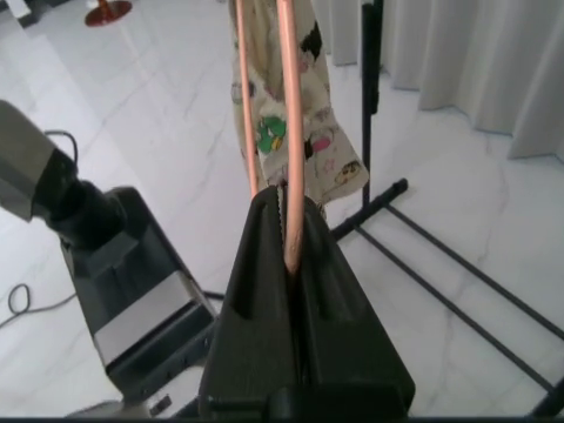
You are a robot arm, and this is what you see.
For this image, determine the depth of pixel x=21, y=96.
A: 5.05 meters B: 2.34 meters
B
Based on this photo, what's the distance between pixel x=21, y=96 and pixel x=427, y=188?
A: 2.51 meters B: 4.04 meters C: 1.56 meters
A
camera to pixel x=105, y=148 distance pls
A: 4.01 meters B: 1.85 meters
B
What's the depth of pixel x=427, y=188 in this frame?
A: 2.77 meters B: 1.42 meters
B
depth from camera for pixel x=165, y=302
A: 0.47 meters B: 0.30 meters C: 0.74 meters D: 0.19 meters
A
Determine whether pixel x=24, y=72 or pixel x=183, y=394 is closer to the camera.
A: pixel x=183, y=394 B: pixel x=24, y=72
A
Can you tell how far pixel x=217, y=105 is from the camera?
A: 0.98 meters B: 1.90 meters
B
